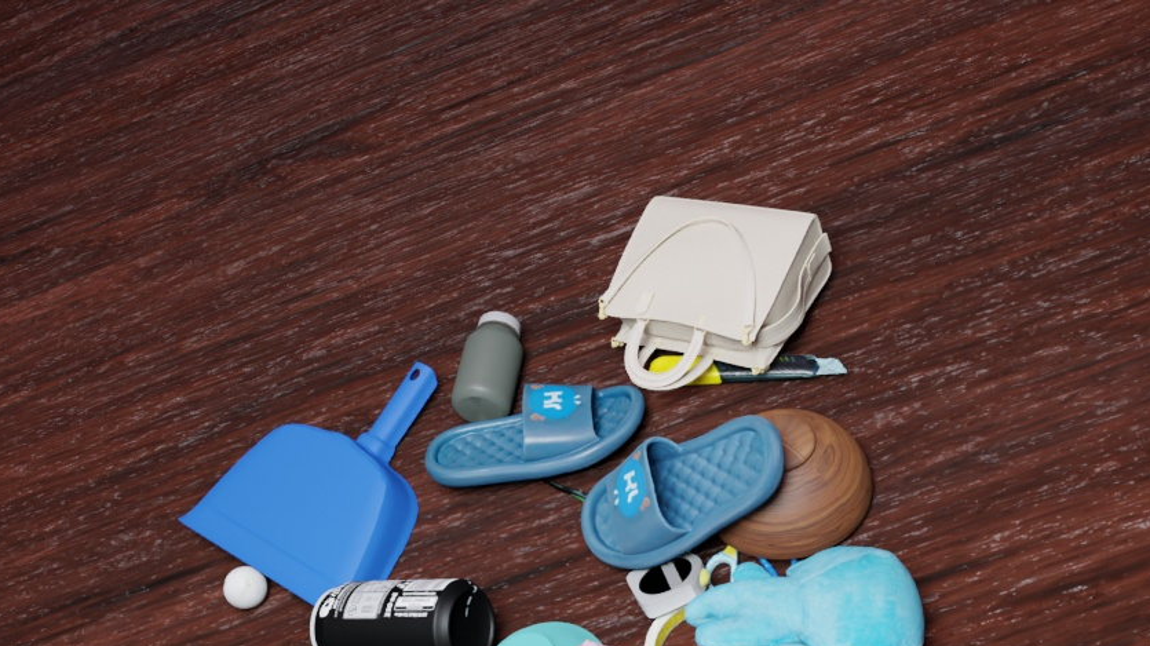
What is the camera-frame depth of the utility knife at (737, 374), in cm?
117.1
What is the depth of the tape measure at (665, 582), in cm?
105.4
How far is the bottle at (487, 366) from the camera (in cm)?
124.3
